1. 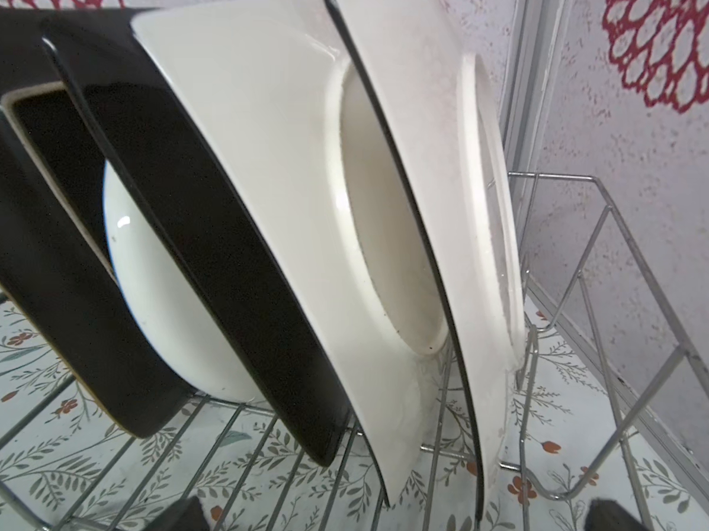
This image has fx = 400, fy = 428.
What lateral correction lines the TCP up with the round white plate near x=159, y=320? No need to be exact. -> 11 cm to the left, approximately.
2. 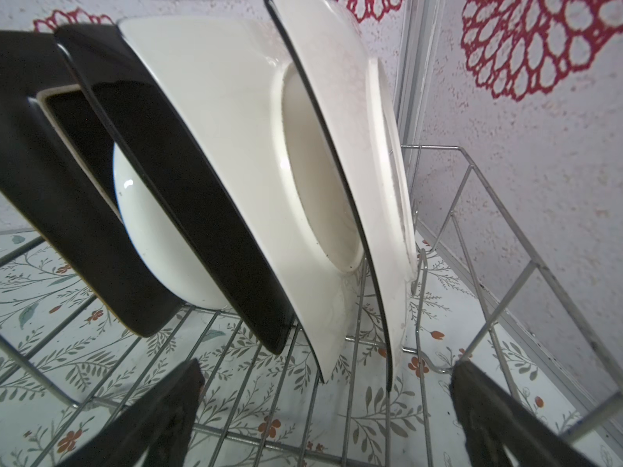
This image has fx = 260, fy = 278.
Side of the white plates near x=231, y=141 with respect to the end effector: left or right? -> Left.
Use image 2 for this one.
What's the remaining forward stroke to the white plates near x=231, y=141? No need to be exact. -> Approx. 6 cm.
